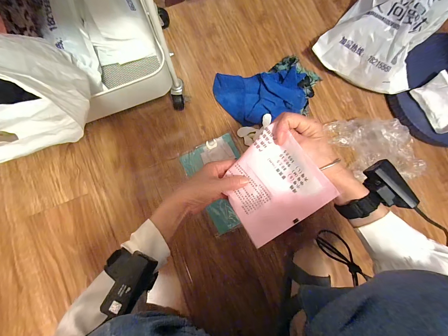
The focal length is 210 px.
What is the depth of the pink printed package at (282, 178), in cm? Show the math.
Edge pixels: (237, 216), (314, 162)
Physical size ≈ 14.7 cm
Size in pixels = √((314 - 237)² + (216 - 162)²) = 94 px
Distance from the camera = focal length · physical size / size in pixels = 210 · 14.7 / 94 = 32.8 cm
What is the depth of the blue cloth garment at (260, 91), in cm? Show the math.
Edge pixels: (218, 103), (320, 79)
Physical size ≈ 26.8 cm
Size in pixels = √((320 - 218)² + (103 - 79)²) = 105 px
Distance from the camera = focal length · physical size / size in pixels = 210 · 26.8 / 105 = 53.6 cm
